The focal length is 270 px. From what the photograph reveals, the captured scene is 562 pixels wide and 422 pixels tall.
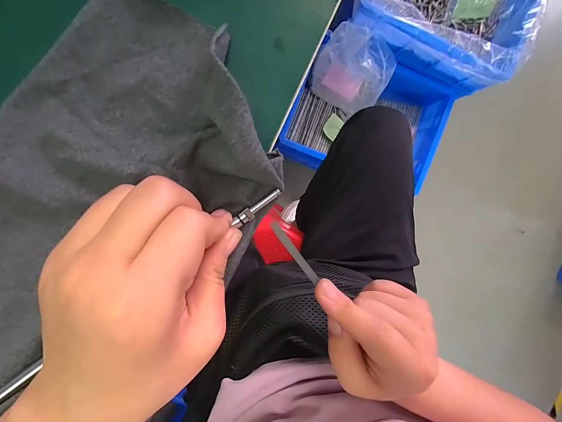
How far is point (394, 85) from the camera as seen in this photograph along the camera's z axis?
28.51 inches

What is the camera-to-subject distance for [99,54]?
137mm

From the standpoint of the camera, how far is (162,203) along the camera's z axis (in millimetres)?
108

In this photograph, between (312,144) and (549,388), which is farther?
(549,388)

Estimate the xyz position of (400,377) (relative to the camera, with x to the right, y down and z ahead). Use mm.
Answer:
(71, 98, 160)

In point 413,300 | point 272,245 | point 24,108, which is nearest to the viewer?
point 24,108

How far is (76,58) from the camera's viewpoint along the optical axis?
0.14m

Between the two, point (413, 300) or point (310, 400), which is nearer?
point (413, 300)

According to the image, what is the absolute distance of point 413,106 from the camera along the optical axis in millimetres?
768

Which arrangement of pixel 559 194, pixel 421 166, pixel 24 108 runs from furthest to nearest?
pixel 559 194
pixel 421 166
pixel 24 108

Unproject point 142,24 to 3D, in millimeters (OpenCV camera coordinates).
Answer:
(-71, -96, 139)

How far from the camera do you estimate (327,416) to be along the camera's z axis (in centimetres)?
23.0

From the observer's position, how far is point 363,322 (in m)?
0.16

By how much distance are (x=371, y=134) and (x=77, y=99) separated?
0.39 metres

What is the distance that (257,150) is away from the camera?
0.441 ft

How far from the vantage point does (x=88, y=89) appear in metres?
0.14

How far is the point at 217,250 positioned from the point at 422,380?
0.466 ft

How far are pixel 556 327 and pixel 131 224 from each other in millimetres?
1563

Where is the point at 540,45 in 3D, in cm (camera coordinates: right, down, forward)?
(100.1, -63.6, 104.5)

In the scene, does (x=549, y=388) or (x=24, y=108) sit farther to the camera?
(x=549, y=388)

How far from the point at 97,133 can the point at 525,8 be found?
88.6 centimetres

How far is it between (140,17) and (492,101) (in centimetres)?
155.4

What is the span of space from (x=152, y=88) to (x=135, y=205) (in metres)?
0.07
